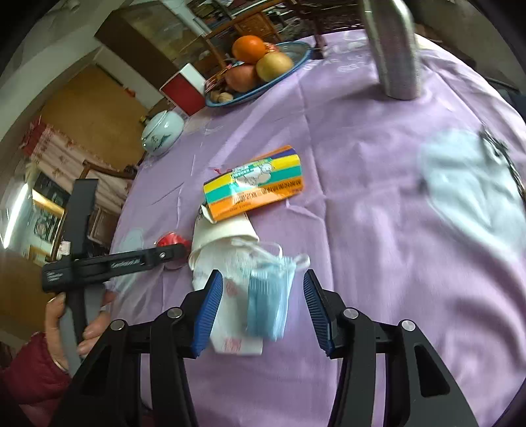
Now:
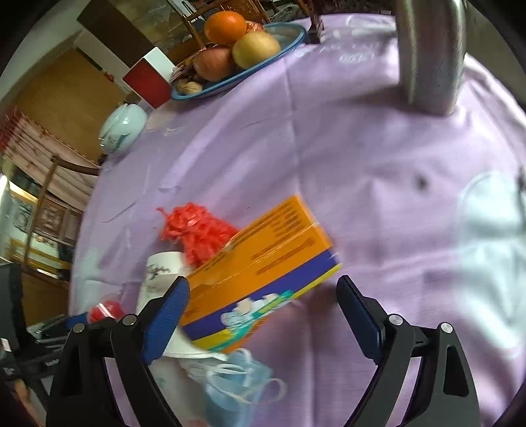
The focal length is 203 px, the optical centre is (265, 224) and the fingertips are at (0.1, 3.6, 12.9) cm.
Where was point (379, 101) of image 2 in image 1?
[364, 96]
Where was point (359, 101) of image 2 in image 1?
[350, 97]
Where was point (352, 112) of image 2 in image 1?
[344, 105]
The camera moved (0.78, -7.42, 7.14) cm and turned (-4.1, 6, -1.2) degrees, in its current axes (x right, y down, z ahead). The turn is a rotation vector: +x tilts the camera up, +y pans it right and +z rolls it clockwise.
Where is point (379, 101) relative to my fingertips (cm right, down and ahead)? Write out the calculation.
In image 1: (364, 96)
Lens distortion: too large to triangulate
Estimated depth: about 15.7 cm
Right of the camera: about 11.9 cm
Down from the camera: about -12.8 cm
From the fingertips = (right, down, depth) - fingertips = (11.9, -12.8, 15.7) - (0.1, 3.6, 12.9) = (11.8, -16.4, 2.8) cm
Would closing now pinch that exact spot? no
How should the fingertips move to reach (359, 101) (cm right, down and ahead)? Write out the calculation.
In image 1: (350, 97)
Lens distortion: too large to triangulate
Estimated depth: about 16.6 cm
Right of the camera: about 9.8 cm
Down from the camera: about -12.8 cm
From the fingertips = (right, down, depth) - fingertips = (9.8, -12.8, 16.6) - (0.1, 3.6, 12.9) = (9.7, -16.4, 3.7) cm
Would closing now pinch that exact spot? no
